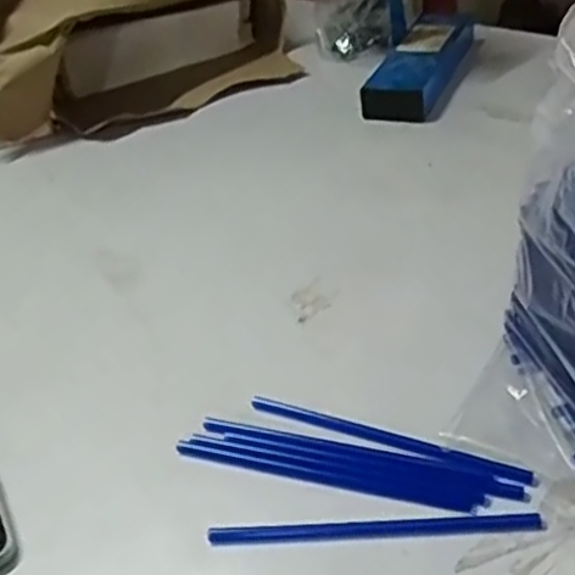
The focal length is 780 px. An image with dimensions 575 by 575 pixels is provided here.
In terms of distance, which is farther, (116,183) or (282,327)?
(116,183)

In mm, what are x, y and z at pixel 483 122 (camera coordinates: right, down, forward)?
(243, -205, 967)

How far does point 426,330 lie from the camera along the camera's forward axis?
67.0cm

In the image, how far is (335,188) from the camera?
2.855 feet

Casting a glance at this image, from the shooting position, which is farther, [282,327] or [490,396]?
[282,327]

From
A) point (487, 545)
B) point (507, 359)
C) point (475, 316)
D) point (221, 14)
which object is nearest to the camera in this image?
point (487, 545)

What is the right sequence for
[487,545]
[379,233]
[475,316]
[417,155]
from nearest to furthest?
[487,545] < [475,316] < [379,233] < [417,155]

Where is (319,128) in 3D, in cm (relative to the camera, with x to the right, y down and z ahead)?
(4.1, -19.9, 98.1)

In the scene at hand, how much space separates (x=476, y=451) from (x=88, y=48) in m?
0.86

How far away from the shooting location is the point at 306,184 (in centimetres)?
88.4

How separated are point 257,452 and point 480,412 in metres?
0.17

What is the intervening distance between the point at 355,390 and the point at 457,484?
12.7 centimetres

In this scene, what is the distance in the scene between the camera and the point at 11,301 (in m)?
0.78

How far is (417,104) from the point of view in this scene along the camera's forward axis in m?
0.98

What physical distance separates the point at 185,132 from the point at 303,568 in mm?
681

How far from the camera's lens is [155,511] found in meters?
0.54

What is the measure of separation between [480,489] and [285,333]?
0.23 m

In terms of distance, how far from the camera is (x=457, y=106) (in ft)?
3.30

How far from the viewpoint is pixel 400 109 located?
991 mm

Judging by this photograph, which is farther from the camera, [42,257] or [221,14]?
[221,14]

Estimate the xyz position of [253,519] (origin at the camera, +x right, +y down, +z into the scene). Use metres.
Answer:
(-0.023, 0.158, 0.528)

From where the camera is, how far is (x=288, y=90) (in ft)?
3.58

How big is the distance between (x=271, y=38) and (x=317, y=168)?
17.88 inches
